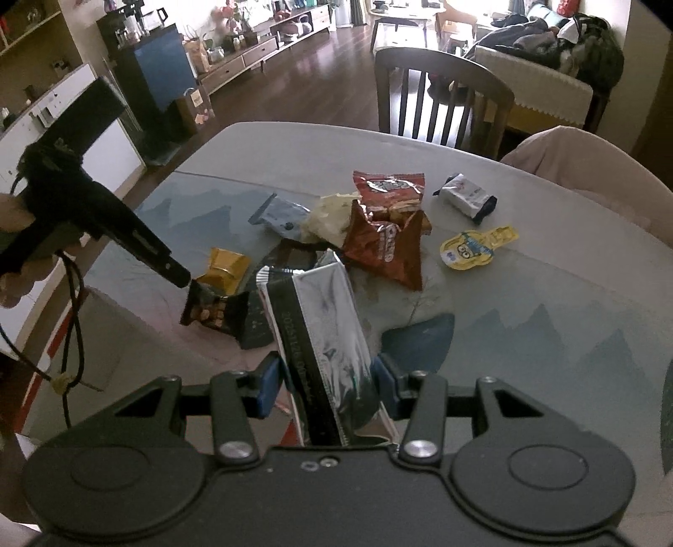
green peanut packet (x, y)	No green peanut packet in this image
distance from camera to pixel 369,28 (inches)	126.5
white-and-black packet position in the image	467,195
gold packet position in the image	225,266
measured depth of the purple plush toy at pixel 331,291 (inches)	Not in view
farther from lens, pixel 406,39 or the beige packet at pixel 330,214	pixel 406,39
